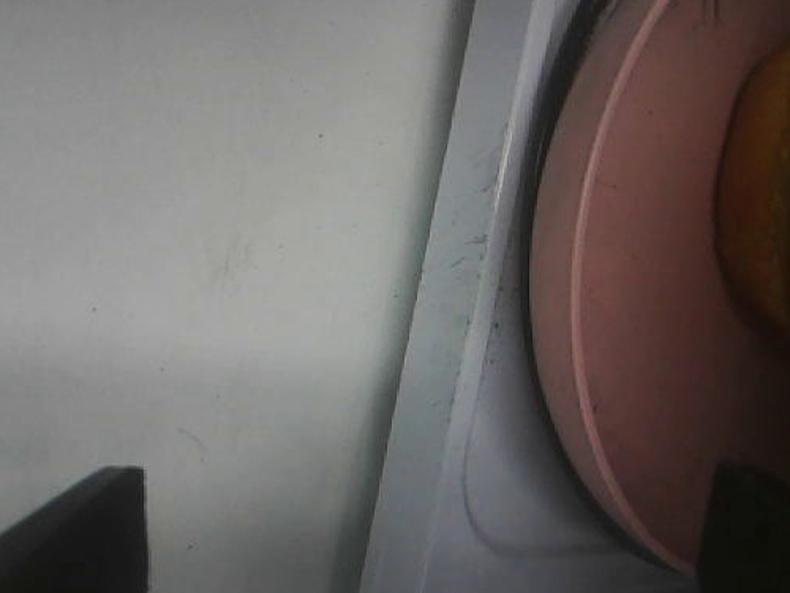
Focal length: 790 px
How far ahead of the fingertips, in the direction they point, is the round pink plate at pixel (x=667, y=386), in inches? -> roughly 5.8 in
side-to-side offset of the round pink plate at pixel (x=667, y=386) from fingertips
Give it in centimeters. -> right by 8.8 cm
